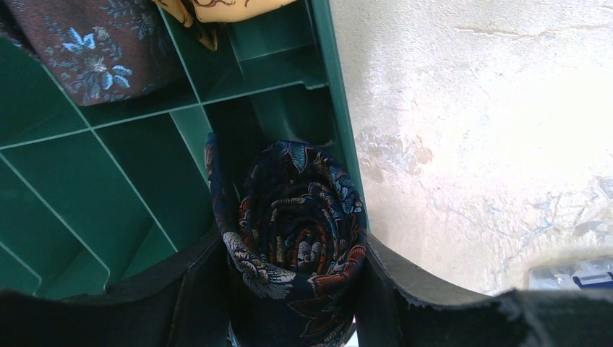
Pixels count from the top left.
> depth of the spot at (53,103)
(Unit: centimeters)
19.7 centimeters
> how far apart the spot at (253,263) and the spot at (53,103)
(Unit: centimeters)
19.4 centimeters
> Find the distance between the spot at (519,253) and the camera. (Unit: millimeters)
279 millimeters
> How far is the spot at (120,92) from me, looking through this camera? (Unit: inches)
5.0 inches
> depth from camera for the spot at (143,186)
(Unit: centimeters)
18.1 centimeters
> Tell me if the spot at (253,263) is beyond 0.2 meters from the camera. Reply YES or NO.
NO
